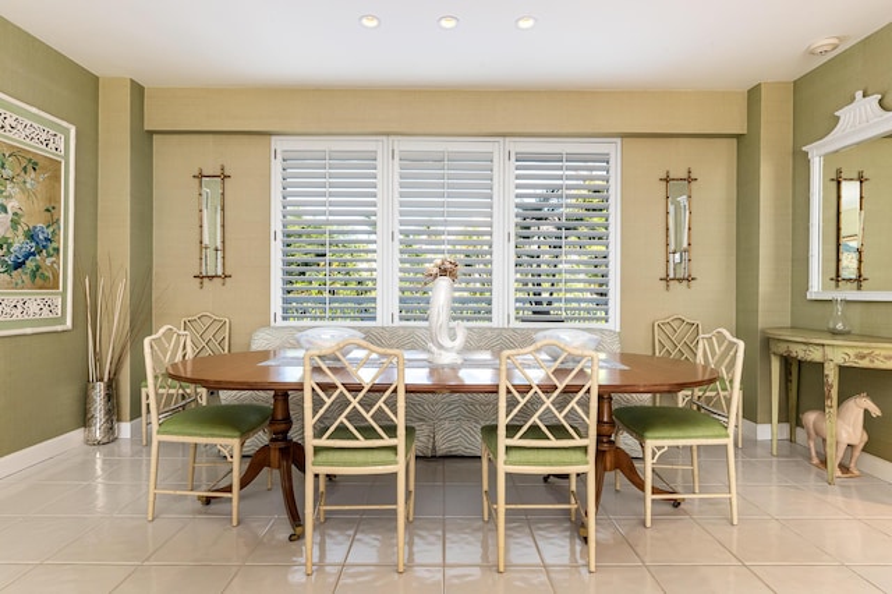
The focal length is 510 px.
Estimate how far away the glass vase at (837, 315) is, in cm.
335.6
